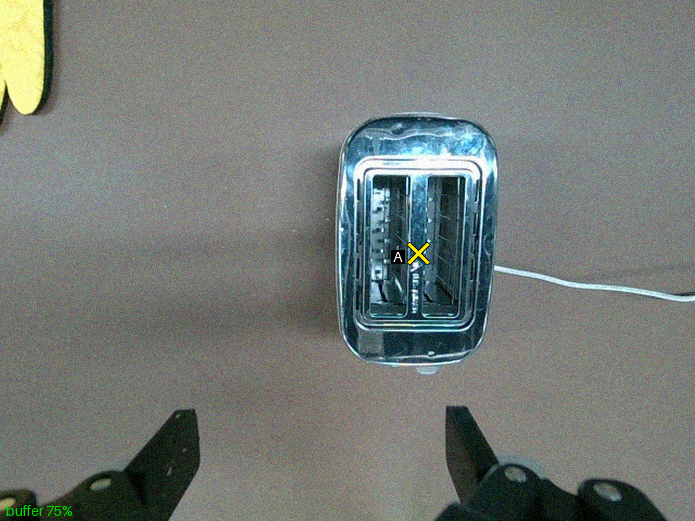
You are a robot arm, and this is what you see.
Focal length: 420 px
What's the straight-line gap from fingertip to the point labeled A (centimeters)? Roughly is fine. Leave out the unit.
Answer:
27
